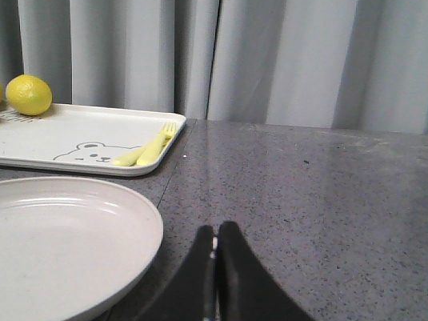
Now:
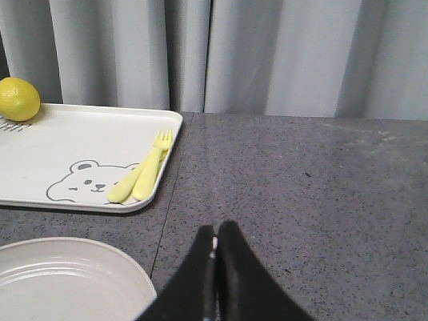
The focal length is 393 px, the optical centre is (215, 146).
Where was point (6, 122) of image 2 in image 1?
[17, 116]
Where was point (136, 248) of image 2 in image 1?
hidden
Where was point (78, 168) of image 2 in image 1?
[85, 146]
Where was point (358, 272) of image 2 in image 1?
[356, 224]
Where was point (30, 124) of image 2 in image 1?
[39, 118]
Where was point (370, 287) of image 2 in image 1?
[368, 235]
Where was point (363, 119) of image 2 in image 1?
[359, 130]
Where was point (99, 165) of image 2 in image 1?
[105, 145]
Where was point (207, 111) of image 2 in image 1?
[210, 118]
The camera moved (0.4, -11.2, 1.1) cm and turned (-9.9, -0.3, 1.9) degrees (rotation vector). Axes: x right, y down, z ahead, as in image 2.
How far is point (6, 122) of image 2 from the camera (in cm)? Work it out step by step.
Same point in image 1: (17, 116)
Lens distortion: small
With the camera's turn undone = (17, 116) rotated by (9.9, 0.3, -1.9) degrees = (12, 53)
Parallax in y = 53 - 122 = -69 px
Pixels from centre = 53 - 146 = -93 px
Depth = (focal length * move down - pixels from centre * move ahead) / parallax = (393 * (-11.2) - (-93) * 1.1) / (-69) = (-4401.6 - (-102.3)) / (-69) = -4299.3 / (-69) = 62.3 cm
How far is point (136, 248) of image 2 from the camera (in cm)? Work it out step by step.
Same point in image 1: hidden, so can't triangulate
Estimated depth ≈ 38.8 cm
